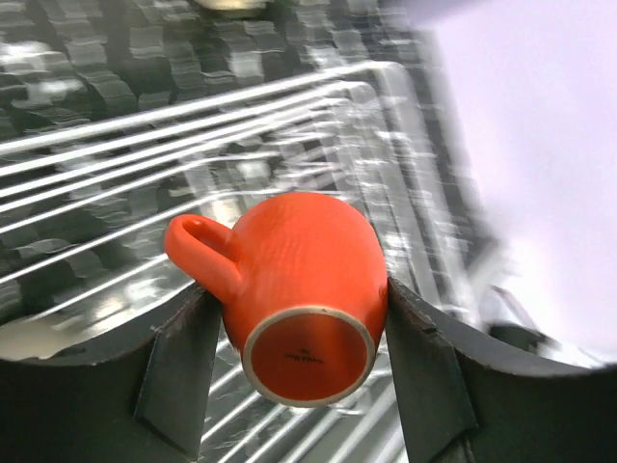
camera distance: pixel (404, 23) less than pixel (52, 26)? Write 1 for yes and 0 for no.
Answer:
0
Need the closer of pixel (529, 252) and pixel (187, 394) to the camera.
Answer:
pixel (187, 394)
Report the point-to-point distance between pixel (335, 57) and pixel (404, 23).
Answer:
about 20.7 centimeters
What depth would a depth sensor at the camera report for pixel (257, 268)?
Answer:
about 11.1 centimeters
